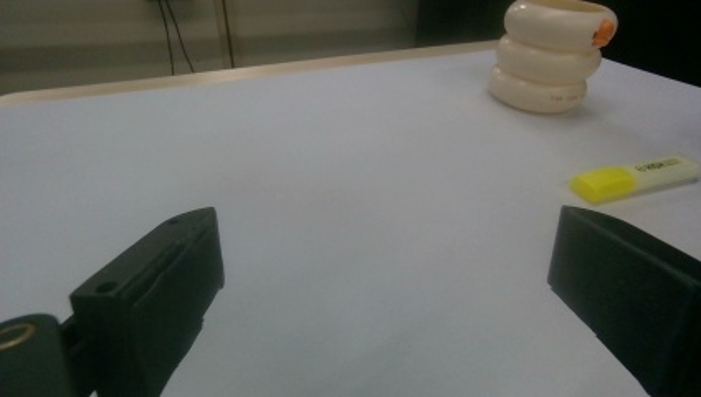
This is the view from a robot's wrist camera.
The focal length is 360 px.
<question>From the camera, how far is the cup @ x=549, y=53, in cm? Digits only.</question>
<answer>34.3</answer>
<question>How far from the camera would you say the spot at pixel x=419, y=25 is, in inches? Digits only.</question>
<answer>65.2</answer>
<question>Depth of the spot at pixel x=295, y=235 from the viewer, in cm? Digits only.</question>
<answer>22.0</answer>
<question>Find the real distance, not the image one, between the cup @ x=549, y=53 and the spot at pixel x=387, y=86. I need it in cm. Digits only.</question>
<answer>16.6</answer>
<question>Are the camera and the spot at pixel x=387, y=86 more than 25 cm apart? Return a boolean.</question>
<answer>True</answer>
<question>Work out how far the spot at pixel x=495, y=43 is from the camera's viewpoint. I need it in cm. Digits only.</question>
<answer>67.1</answer>
